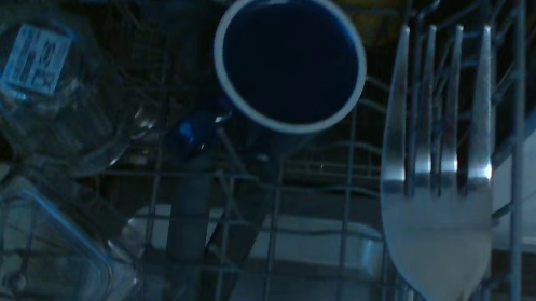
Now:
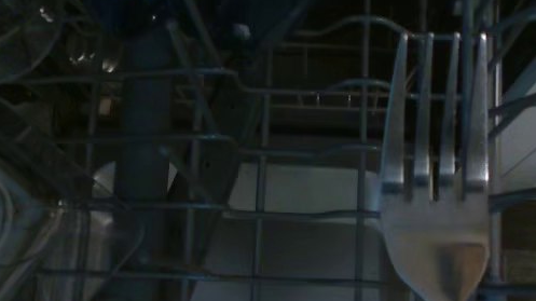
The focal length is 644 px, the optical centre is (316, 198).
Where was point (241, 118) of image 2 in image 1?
[257, 202]
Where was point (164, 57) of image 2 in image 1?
[206, 161]
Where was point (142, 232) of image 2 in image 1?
[185, 284]
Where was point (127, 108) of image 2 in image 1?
[179, 196]
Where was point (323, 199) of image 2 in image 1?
[321, 245]
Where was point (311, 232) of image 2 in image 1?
[310, 273]
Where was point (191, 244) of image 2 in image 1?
[218, 295]
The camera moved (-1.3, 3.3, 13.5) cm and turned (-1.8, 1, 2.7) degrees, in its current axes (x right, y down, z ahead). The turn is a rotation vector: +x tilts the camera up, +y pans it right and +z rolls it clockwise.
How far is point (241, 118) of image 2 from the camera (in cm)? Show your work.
Match in image 1: (257, 202)
Lens distortion: small
With the camera's turn undone = (257, 202) rotated by (1.8, -1, -2.7) degrees = (245, 185)
Shift in y = 185 - 118 = 67 px
Pixels from centre = 185 - 198 = -13 px
Depth = (focal length * move down - pixels from centre * move ahead) / shift = (644 * 3.3 - (-13) * 13.5) / 67 = (2125.2 - (-175.5)) / 67 = 2300.7 / 67 = 34.3 cm
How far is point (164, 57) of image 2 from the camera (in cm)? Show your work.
Match in image 1: (206, 161)
Lens distortion: small
With the camera's turn undone = (206, 161) rotated by (1.8, -1, -2.7) degrees = (192, 146)
Shift in y = 146 - 57 = 89 px
Pixels from centre = 146 - 198 = -52 px
Depth = (focal length * move down - pixels from centre * move ahead) / shift = (644 * 3.3 - (-52) * 13.5) / 89 = (2125.2 - (-702)) / 89 = 2827.2 / 89 = 31.8 cm
